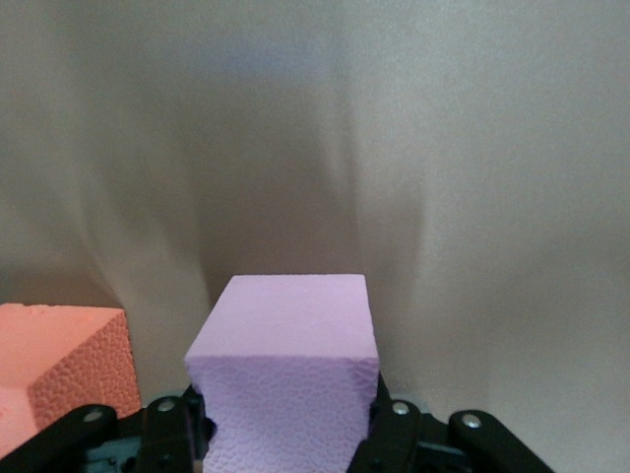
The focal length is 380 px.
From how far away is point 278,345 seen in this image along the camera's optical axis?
119 mm

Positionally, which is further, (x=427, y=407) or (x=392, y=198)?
(x=427, y=407)

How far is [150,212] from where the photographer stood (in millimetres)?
167

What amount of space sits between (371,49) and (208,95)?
0.215 ft

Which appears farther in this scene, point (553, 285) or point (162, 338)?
point (162, 338)

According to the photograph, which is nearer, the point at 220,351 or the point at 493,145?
the point at 220,351

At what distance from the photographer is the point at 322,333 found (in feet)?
0.409

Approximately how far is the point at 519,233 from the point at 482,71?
6.6 cm

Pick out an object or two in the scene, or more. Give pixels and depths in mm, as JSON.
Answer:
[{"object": "reddish block", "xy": [59, 359], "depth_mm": 144}, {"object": "lilac block", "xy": [285, 334], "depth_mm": 125}]

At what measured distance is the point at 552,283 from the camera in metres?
0.163

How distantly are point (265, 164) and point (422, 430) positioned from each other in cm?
11.1

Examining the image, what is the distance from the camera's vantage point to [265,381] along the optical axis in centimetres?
11.7

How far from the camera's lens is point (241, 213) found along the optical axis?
16.4cm

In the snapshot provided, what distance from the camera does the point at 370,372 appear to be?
4.47 inches

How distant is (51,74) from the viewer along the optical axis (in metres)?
0.153

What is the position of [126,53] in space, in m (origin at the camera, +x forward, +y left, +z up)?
(0.148, 0.075, 0.073)

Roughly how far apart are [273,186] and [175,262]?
0.058 metres

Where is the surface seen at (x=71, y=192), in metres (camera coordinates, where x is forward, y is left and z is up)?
(0.167, 0.109, 0.021)
